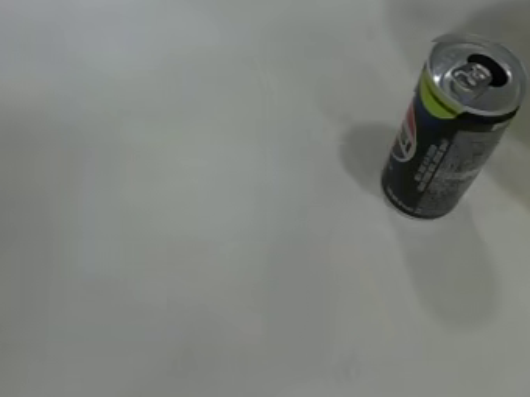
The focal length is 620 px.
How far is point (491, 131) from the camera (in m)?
0.303
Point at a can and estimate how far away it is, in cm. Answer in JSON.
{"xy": [451, 126], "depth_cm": 29.9}
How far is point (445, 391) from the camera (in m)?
0.327
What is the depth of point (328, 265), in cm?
34.9
